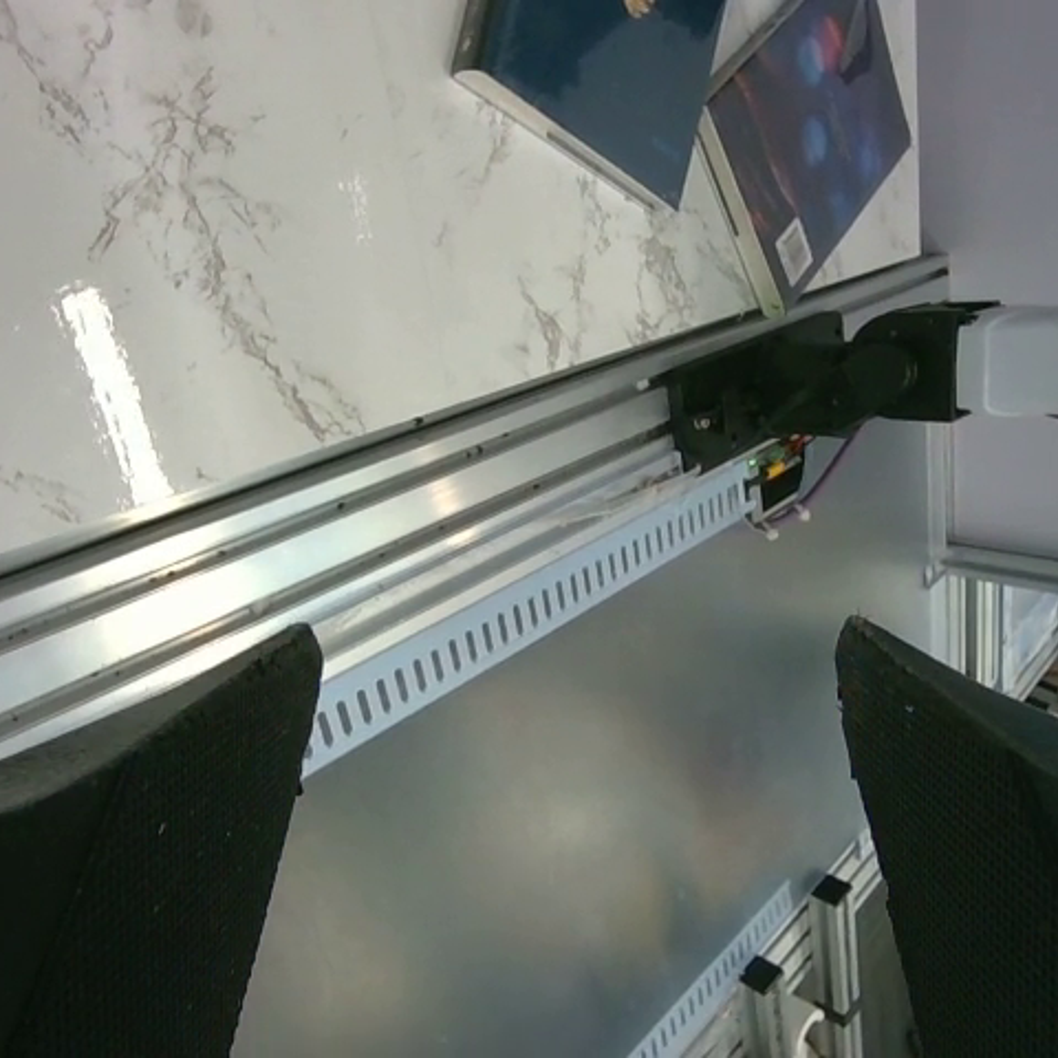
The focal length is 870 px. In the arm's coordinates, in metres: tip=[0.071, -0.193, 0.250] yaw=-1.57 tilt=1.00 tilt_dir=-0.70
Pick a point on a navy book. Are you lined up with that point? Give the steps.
Navy book: pixel (605, 78)
Spot straight below the gripper: (106, 499)
Gap right in the picture ≈ 0.241 m
Gap up in the picture ≈ 0.193 m
Picture right, in the arm's axes = (cos(yaw), sin(yaw)) = (cos(-1.57), sin(-1.57)) = (0.001, -1.000)
Picture up, in the arm's axes = (-sin(yaw), cos(yaw)) = (1.000, 0.001)
Move = gap right · picture right + gap up · picture up = 0.241 · (0.001, -1.000) + 0.193 · (1.000, 0.001) = (0.193, -0.241) m
New position = tip + move = (0.071, -0.193) + (0.193, -0.241) = (0.264, -0.434) m
Length of the move = √(0.193² + (-0.241)²) = 0.309 m
Lined up (within 0.02 m)? 0.309 ≥ 0.02, so no
